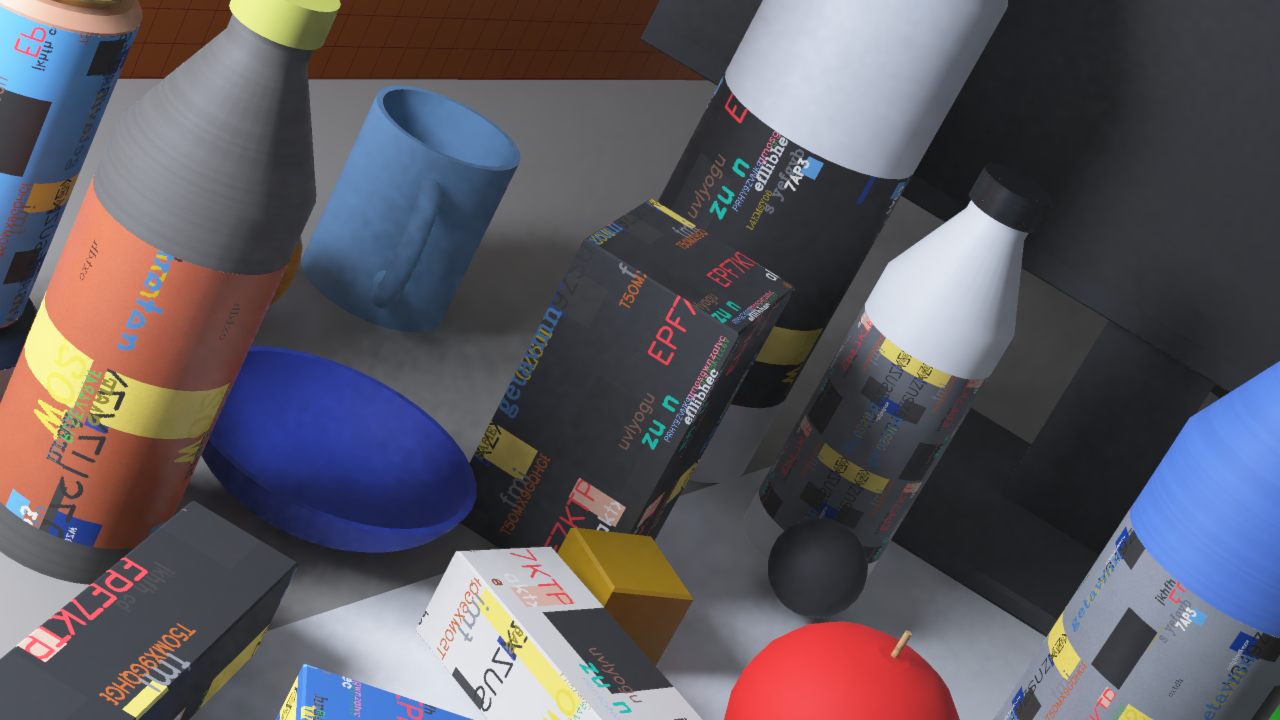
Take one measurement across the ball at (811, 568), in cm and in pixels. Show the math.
Physical size ≈ 3.9 cm
Endpoints: (768, 568), (867, 568)
Size in the image = 867 - 768 = 99 px
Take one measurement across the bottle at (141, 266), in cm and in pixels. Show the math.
Physical size ≈ 6.3 cm
Endpoints: (69, 236), (263, 317)
Size in the image = sqrt((263 - 69)^2 + (317 - 236)^2) = 210 px
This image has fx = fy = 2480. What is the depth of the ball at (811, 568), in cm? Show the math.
Depth = focal length * physical size / size in the image = 2480 * 3.9 / 99 = 97.7 cm
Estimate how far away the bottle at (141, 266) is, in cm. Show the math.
Depth = focal length * physical size / size in the image = 2480 * 6.3 / 210 = 74.4 cm
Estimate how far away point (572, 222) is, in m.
1.232
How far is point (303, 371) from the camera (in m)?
0.929
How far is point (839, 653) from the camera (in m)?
0.822
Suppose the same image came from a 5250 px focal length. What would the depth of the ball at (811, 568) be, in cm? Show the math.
Depth = focal length * physical size / size in the image = 5250 * 3.9 / 99 = 206.8 cm
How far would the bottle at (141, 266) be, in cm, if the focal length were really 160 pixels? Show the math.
Depth = focal length * physical size / size in the image = 160 * 6.3 / 210 = 4.8 cm
